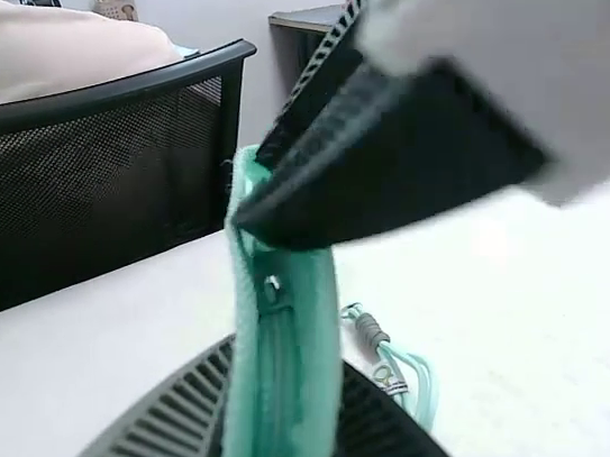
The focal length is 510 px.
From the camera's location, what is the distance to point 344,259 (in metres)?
0.401

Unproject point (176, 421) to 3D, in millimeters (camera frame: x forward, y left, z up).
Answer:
(89, 23, -34)

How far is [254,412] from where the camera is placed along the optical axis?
3.72 inches

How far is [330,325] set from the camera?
98 mm

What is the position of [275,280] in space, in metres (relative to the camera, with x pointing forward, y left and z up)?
(0.105, 0.006, -0.011)

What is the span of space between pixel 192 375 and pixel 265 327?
1.8cm

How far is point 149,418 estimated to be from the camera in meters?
0.090

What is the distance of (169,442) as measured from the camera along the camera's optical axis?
8.4 cm

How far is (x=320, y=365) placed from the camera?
0.311 ft

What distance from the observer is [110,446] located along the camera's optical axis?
8.4 cm

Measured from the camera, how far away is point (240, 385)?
0.095 m

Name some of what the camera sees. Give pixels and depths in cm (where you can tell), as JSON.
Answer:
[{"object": "pouch", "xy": [281, 395], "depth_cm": 9.7}, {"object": "black mesh chair", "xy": [76, 172]}]

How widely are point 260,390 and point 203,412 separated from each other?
0.011 m
